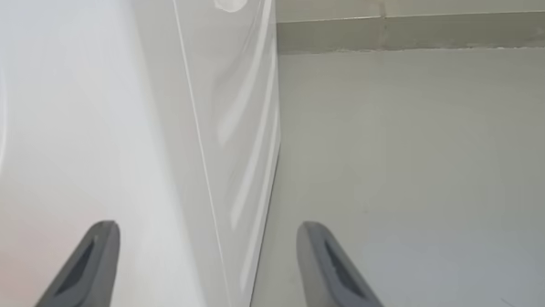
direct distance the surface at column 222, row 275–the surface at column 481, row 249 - 0.34 meters
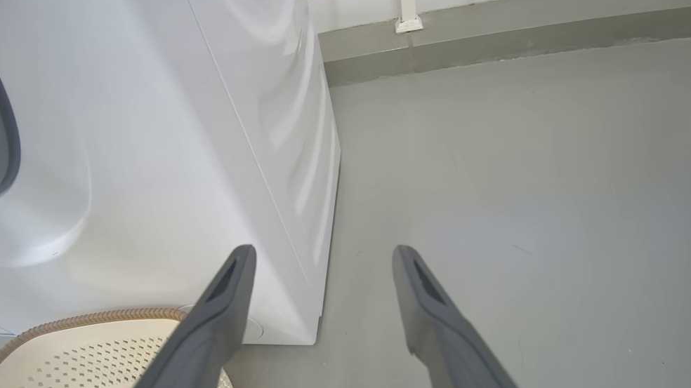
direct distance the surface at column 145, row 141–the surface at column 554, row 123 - 0.68 meters
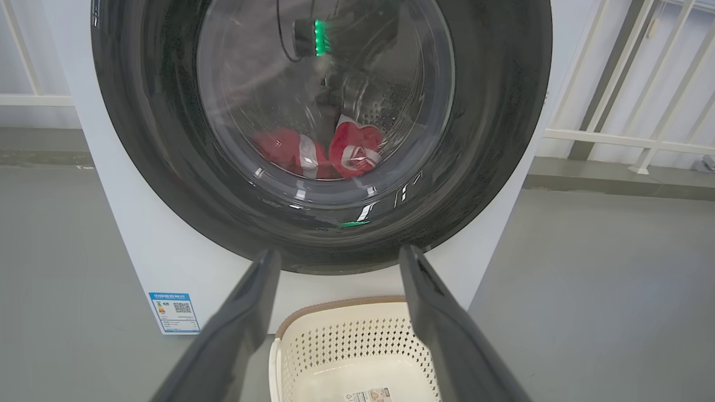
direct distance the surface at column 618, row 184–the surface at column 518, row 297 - 0.92 meters
